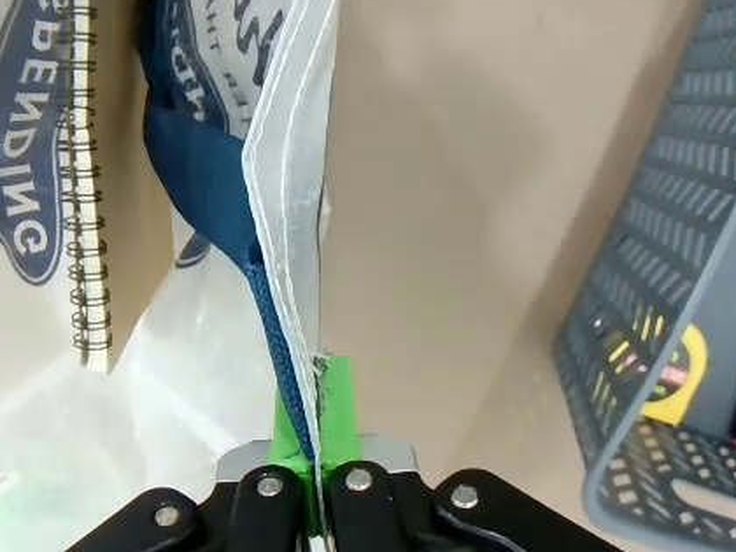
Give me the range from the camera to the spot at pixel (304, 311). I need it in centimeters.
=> 11.7 cm
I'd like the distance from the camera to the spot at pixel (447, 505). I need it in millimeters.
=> 98 mm
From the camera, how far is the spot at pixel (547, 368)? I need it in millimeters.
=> 336 mm
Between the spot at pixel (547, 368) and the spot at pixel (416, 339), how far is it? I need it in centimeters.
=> 7.4 cm
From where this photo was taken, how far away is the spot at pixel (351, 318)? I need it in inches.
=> 13.4 in
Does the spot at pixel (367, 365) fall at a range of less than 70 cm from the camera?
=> yes
